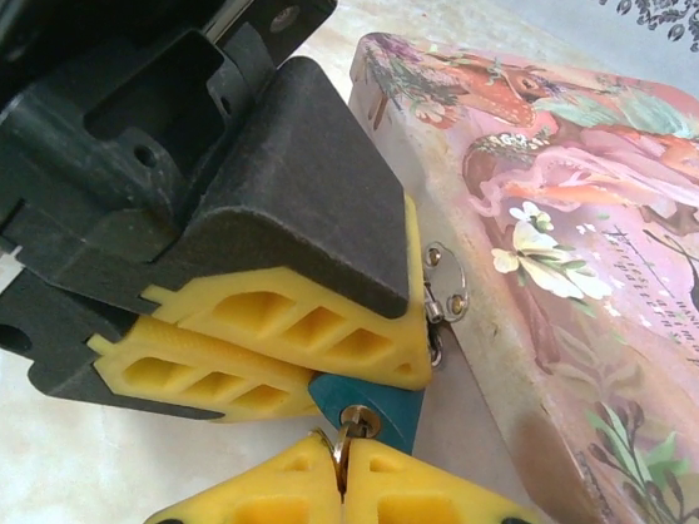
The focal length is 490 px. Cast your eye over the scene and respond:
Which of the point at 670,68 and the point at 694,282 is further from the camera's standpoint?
the point at 670,68

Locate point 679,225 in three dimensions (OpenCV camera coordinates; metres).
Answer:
(0.106, -0.012, 0.160)

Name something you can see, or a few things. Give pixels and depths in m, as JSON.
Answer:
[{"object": "key", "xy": [343, 448], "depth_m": 0.085}, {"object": "teal-blue padlock", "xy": [378, 408], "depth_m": 0.096}]

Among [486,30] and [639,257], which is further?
[486,30]

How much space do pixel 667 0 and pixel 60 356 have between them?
0.612 meters

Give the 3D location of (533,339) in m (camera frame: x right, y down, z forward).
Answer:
(0.039, 0.017, 0.106)

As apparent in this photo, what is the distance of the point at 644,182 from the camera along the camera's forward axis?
172 mm

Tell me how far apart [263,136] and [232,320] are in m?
0.027

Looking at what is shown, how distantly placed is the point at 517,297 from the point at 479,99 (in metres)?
0.094

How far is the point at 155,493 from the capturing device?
0.488 feet

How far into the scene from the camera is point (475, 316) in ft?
0.375

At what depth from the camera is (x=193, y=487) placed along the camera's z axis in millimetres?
153

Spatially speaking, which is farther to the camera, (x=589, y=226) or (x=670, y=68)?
(x=670, y=68)

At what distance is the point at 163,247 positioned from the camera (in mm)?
57

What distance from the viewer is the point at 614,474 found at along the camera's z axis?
0.090 m

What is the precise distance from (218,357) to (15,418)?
0.388 ft

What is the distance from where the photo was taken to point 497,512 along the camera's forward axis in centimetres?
6.5

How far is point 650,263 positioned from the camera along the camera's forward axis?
0.459 feet
